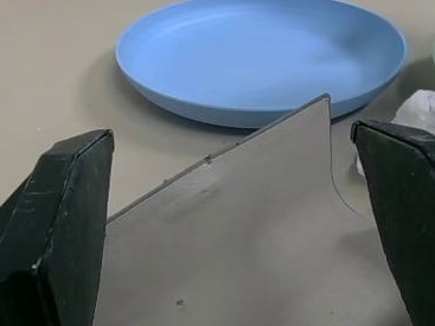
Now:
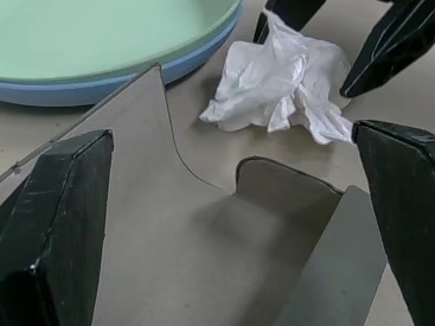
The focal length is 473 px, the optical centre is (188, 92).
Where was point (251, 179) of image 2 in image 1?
hidden
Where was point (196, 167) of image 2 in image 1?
[347, 197]
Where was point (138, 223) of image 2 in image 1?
[291, 234]
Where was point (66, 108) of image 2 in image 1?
[232, 130]
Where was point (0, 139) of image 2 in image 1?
[176, 147]
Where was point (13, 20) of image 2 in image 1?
[191, 52]
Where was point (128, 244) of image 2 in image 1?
[281, 250]
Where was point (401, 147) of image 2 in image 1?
on the gripper
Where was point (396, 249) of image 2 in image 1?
on the gripper
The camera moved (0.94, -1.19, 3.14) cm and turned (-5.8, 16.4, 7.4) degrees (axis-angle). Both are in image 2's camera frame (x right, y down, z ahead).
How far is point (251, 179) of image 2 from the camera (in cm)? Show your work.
Same point in image 1: hidden, so can't triangulate
Depth ≈ 18.1 cm
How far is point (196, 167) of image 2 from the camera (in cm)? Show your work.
Same point in image 1: (347, 197)
Lens distortion: small
Corrected for the turn = (347, 197) rotated by (5.8, -16.4, -7.4) degrees = (213, 132)
Disparity in y = 132 - 167 = -35 px
Pixels from centre = 132 - 92 = 40 px
Depth = (focal length · move down - pixels from centre · move ahead) / disparity = (473 · (-1.19) - 40 · 3.14) / (-35) = (-562.87 - 125.6) / (-35) = -688.47 / (-35) = 19.7 cm
